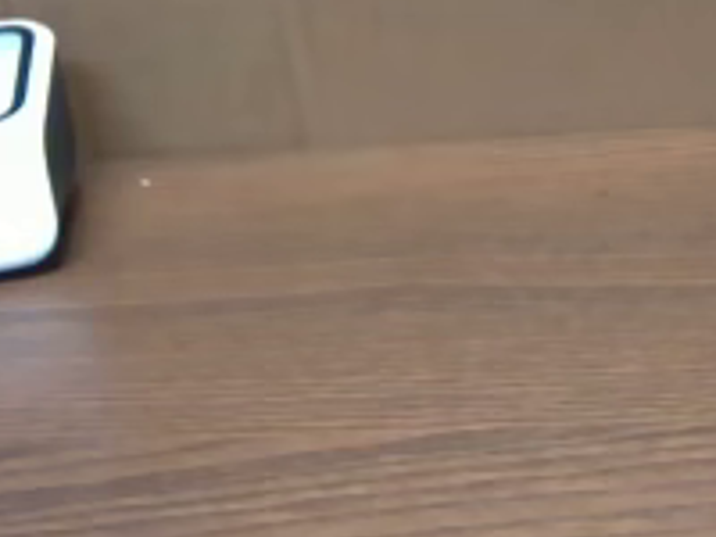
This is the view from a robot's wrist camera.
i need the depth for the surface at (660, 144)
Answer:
603 millimetres
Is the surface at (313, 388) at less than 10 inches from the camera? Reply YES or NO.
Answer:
NO
